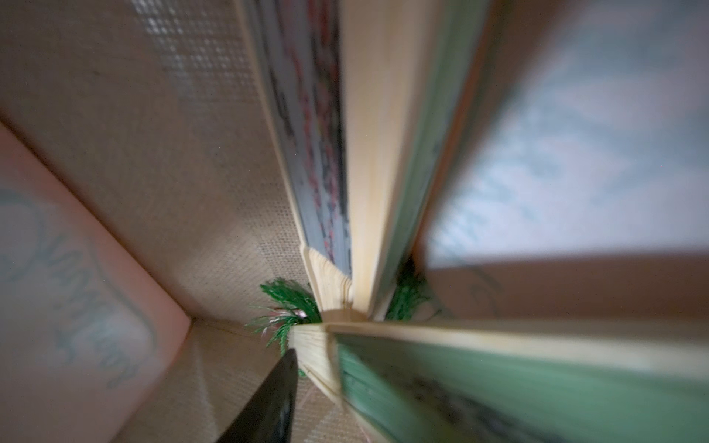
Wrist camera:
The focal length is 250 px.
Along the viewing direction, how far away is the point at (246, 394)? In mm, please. Its depth is about 245 millimetres.
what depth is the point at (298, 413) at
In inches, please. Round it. The camera is 8 inches from the point at (298, 413).
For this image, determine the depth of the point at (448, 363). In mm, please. The camera is 54 millimetres from the point at (448, 363).
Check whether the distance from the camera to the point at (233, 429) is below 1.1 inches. Nope
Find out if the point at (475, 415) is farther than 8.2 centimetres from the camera Nope
